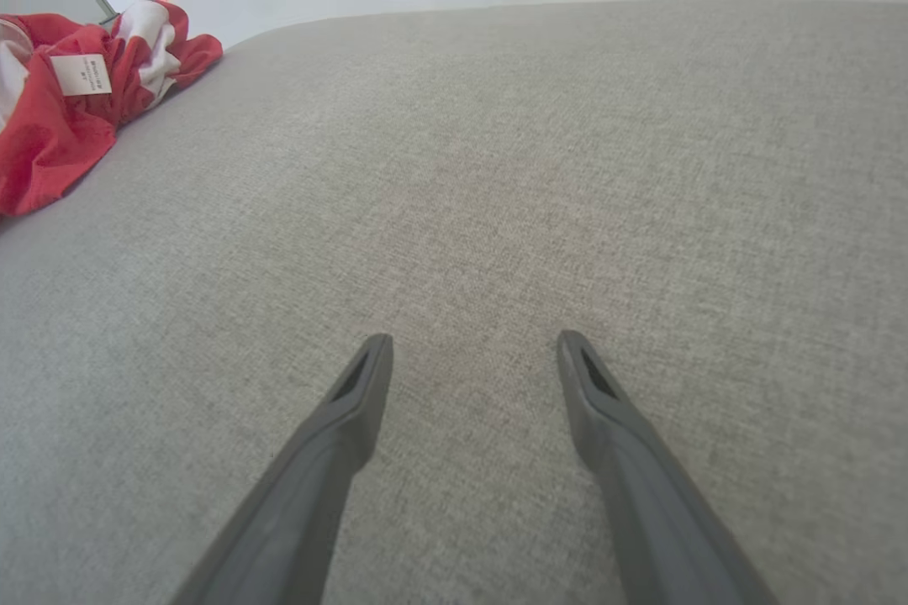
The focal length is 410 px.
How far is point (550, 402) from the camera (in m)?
0.095
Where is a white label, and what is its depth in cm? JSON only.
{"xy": [81, 73], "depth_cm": 27.8}
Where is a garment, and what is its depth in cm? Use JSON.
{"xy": [34, 159], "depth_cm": 25.4}
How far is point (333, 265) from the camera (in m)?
0.140
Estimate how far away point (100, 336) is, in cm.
15.3
